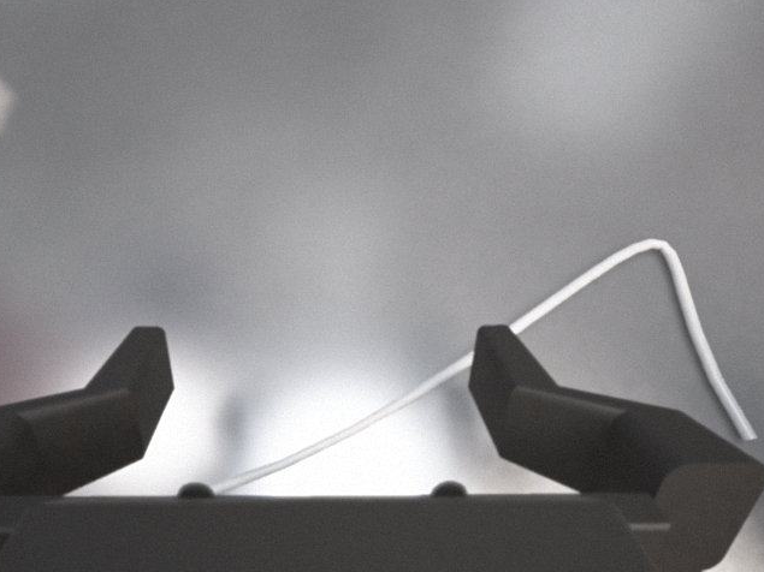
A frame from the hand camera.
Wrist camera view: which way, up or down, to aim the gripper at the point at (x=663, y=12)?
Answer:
up
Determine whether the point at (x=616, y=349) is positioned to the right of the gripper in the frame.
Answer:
Yes.
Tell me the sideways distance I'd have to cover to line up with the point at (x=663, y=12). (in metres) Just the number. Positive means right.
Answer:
+0.136
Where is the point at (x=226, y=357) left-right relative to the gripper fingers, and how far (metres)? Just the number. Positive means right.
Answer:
-0.029
